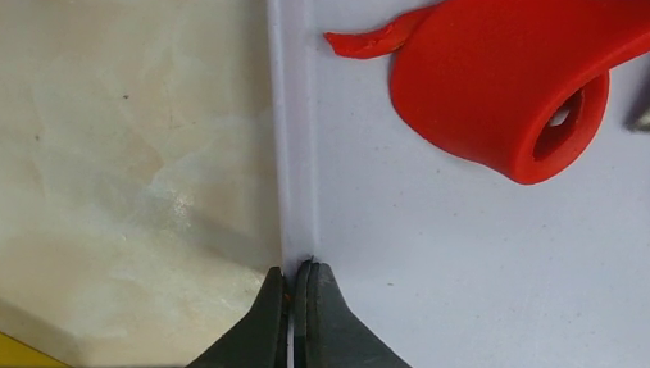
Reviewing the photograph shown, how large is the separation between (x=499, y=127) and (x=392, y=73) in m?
0.028

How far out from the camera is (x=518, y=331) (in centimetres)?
16.8

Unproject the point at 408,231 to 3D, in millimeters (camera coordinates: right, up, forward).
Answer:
(22, -13, 150)

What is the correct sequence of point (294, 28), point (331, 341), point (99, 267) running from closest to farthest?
point (331, 341)
point (294, 28)
point (99, 267)

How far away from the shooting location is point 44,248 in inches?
5.65

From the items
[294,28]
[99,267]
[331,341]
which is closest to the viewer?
[331,341]

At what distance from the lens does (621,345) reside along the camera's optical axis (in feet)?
0.570

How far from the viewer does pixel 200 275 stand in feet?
0.497

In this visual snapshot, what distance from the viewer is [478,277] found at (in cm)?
15.9

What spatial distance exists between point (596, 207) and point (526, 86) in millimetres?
57

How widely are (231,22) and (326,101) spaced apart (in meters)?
0.028

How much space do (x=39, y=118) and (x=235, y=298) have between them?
6.9cm

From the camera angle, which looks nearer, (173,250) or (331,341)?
(331,341)

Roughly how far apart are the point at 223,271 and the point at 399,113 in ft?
0.209

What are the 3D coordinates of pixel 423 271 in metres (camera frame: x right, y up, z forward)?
(0.028, -0.025, 0.156)

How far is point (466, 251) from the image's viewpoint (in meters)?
0.154

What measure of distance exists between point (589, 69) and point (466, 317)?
0.082 metres

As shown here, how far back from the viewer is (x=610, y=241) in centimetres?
15.7

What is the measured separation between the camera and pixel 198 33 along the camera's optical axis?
12.6cm

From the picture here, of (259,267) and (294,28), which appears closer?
(294,28)

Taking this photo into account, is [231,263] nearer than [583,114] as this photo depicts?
No

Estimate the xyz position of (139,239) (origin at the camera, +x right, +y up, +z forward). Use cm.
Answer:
(-5.0, -1.5, 14.5)

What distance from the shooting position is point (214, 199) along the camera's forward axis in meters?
0.143
